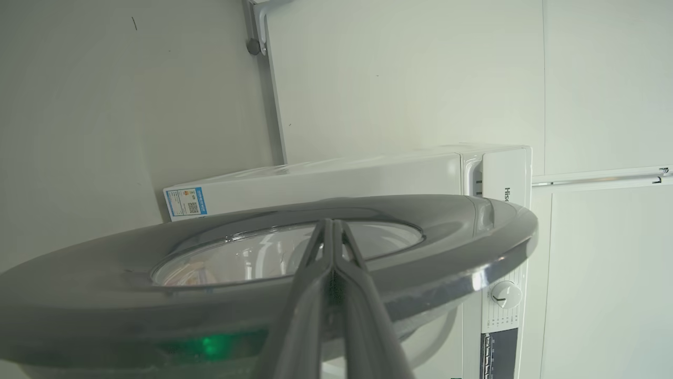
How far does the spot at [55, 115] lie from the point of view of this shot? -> Approximately 17.2 inches
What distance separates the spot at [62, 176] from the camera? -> Approximately 17.3 inches
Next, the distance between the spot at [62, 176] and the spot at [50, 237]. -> Approximately 4.4 inches
